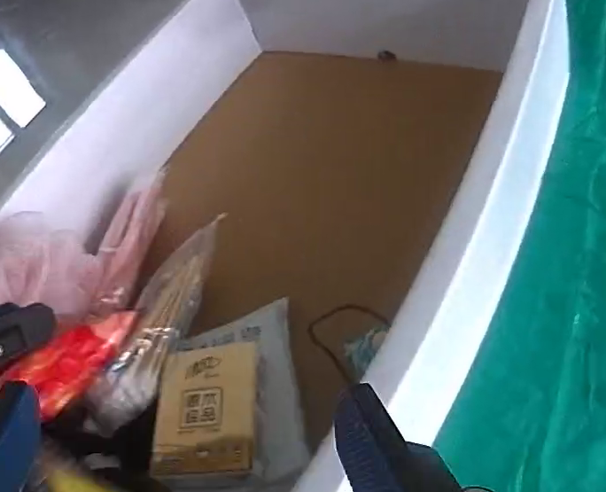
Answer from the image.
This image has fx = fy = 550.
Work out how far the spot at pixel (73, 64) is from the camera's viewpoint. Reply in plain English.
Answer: The range from the camera to the spot at pixel (73, 64) is 82.8in.
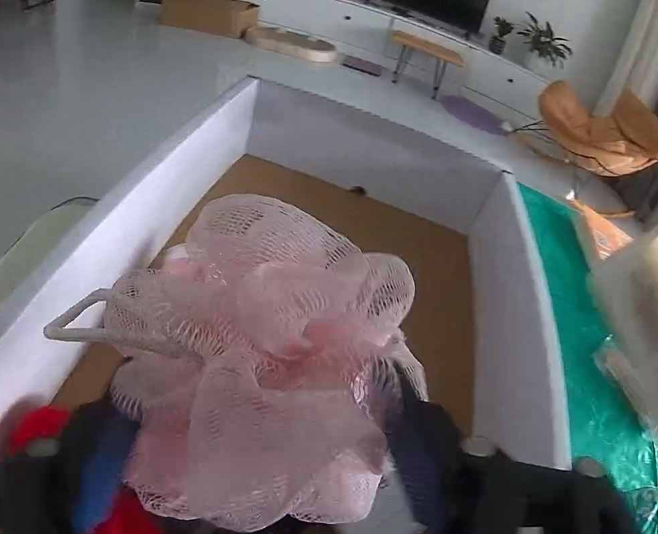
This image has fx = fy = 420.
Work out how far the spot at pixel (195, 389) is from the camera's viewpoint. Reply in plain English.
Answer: The range from the camera to the spot at pixel (195, 389) is 3.8in.
